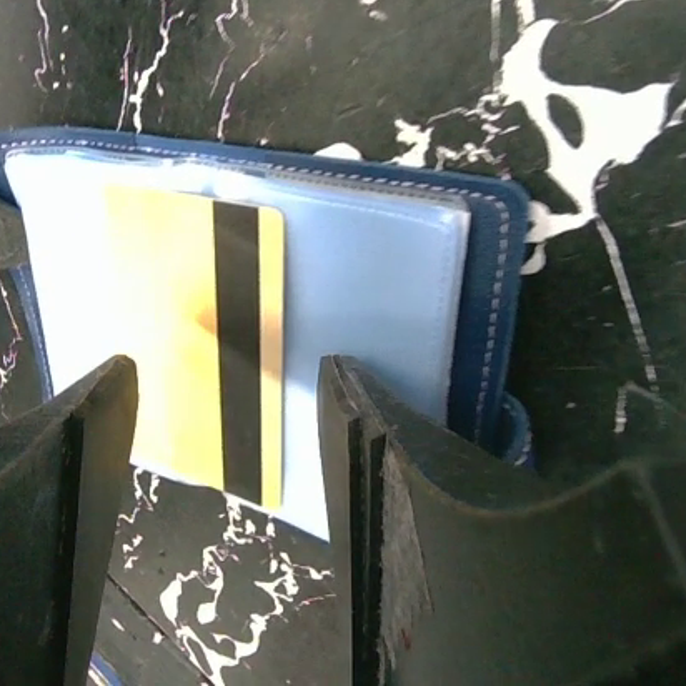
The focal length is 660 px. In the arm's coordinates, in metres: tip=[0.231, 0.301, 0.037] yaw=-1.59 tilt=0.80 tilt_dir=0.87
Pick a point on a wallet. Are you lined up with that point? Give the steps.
Wallet: at (230, 265)
Spot straight below the gripper: (264, 344)
Offset right in the picture ≈ -0.009 m
Offset up in the picture ≈ 0.019 m
Picture right, in the arm's axes = (cos(yaw), sin(yaw)) = (cos(-1.59), sin(-1.59)) = (-0.019, -1.000)
Picture up, in the arm's axes = (-sin(yaw), cos(yaw)) = (1.000, -0.019)
Move = offset right × picture right + offset up × picture up = -0.009 × (-0.019, -1.000) + 0.019 × (1.000, -0.019) = (0.019, 0.009) m
Goal = tip + move = (0.231, 0.301) + (0.019, 0.009) = (0.250, 0.310) m
Distance to move = √(0.019² + 0.009²) = 0.021 m
Lined up (within 0.02 m)? 0.021 ≥ 0.02, so no
